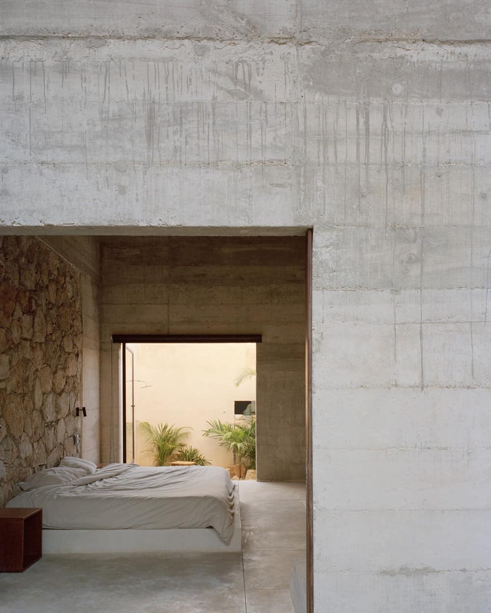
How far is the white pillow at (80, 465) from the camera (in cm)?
610.5
